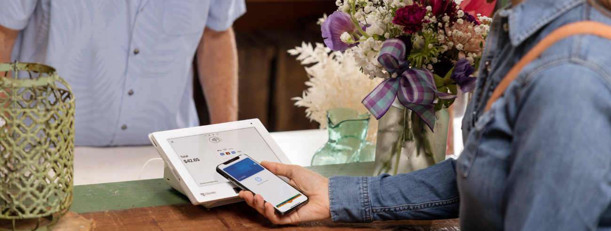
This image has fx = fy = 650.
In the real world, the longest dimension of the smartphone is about 13.8 cm.
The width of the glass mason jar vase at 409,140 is 13.7 cm.
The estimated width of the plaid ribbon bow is 14.2 cm.
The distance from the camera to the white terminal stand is 104.2 cm.
